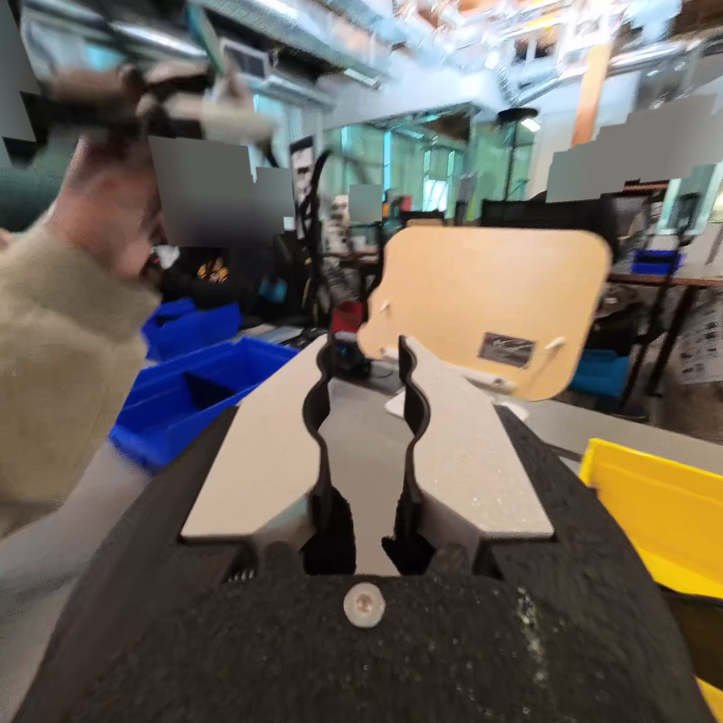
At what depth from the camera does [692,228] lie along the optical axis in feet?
4.81

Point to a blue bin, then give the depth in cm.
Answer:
(177, 405), 63.3 cm

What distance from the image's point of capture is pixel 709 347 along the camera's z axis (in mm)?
1711

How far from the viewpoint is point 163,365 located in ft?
1.99

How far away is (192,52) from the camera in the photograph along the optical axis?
13.514 ft

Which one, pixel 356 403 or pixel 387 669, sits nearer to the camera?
pixel 387 669

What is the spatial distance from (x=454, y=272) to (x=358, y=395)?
30.7 cm

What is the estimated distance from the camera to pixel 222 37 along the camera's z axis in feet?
14.76

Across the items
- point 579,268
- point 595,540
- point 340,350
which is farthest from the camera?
point 340,350

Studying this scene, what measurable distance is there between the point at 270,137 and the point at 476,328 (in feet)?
1.17

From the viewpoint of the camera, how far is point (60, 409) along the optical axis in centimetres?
28.0

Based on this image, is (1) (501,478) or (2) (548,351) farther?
(2) (548,351)

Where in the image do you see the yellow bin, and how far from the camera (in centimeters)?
(673, 505), 33.5 centimeters

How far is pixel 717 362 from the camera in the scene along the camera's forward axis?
1665 mm

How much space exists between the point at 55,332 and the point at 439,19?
5709mm

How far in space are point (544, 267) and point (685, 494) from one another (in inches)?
12.01

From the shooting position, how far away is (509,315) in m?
0.48

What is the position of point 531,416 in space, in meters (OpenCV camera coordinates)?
(0.311, 0.103, 0.602)

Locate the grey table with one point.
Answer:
[360,449]

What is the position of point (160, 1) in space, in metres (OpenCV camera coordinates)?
(-2.250, -4.046, 4.017)
